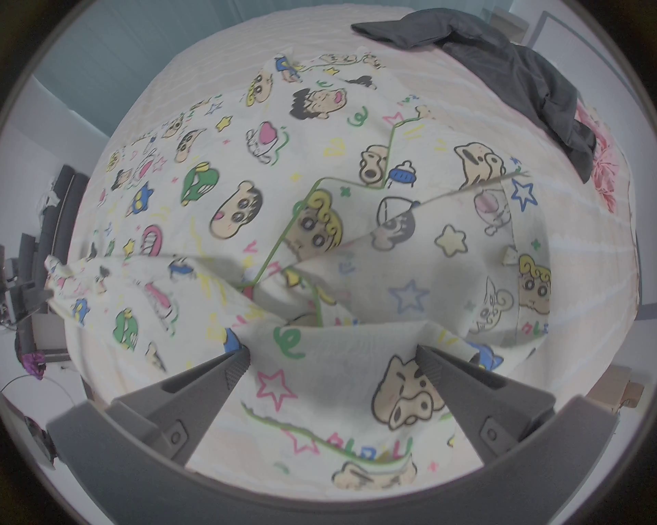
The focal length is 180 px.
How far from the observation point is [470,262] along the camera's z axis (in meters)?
0.10

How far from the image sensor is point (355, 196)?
11.5 centimetres

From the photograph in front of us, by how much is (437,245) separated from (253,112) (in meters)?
0.22

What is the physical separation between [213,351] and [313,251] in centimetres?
10.0

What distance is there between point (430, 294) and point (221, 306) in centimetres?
14.0

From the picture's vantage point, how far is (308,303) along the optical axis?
0.11m

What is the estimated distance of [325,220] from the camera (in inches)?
4.34

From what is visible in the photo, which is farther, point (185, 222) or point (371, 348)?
point (185, 222)

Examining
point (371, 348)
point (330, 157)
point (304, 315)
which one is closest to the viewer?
point (371, 348)

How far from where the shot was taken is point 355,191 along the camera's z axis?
4.56 inches

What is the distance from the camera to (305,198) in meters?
0.12

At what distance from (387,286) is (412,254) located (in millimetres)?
29

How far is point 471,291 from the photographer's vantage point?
9.9 centimetres

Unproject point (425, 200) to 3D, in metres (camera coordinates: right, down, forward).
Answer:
(0.066, -0.041, 0.106)

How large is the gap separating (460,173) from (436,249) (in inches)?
2.20

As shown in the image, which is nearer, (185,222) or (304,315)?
(304,315)

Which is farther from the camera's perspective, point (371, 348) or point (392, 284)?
point (392, 284)

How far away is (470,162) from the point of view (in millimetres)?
91

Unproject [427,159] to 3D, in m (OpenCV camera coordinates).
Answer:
(0.070, -0.071, 0.102)

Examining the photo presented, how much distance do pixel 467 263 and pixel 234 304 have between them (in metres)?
0.16

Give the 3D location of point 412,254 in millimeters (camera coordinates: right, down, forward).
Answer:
(59, -6, 116)

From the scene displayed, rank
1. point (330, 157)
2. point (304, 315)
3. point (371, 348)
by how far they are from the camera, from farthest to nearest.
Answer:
point (330, 157) → point (304, 315) → point (371, 348)

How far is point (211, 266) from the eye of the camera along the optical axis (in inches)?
4.64
